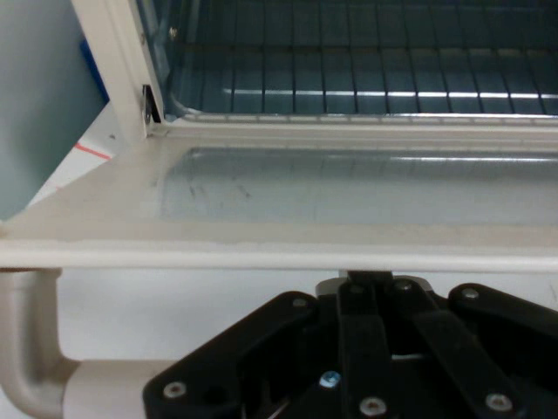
Q1. How far is the rack @ column 366, row 83 from me, looking through this camera?
A: 24 cm B: 43 cm C: 14 cm
A1. B: 43 cm

Q2. Tell me the distance from the viewpoint to the spot at pixel column 77, row 349.
A: 77 cm B: 17 cm C: 36 cm
A2. C: 36 cm

Q3. From the camera, how far is the spot at pixel column 461, row 136?
A: 60 cm B: 96 cm C: 37 cm D: 23 cm
A3. C: 37 cm

Q4. How far back from the lens is the spot at pixel column 187, row 334?
A: 17 cm B: 36 cm
A4. B: 36 cm

